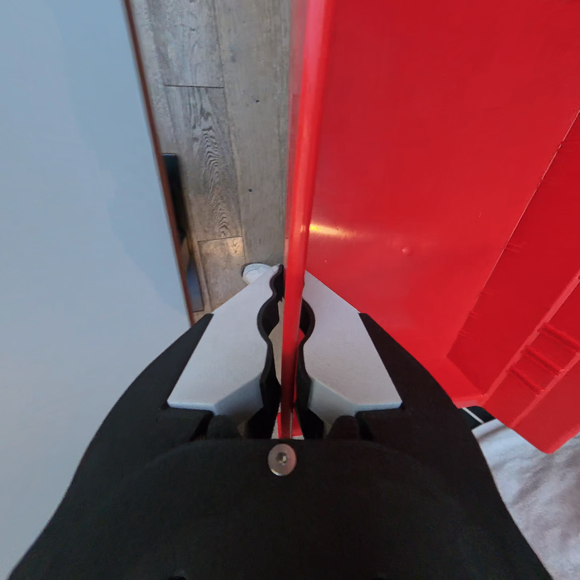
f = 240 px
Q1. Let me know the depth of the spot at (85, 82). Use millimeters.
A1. Approx. 127 mm

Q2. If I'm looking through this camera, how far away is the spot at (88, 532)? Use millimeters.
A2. Approx. 41 mm

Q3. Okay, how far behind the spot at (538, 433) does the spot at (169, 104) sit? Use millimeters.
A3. Approx. 520 mm

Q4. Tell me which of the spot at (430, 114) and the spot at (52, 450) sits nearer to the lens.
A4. The spot at (430, 114)

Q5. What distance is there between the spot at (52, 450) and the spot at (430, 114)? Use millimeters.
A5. Approx. 390 mm

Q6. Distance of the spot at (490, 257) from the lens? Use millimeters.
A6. Approx. 202 mm

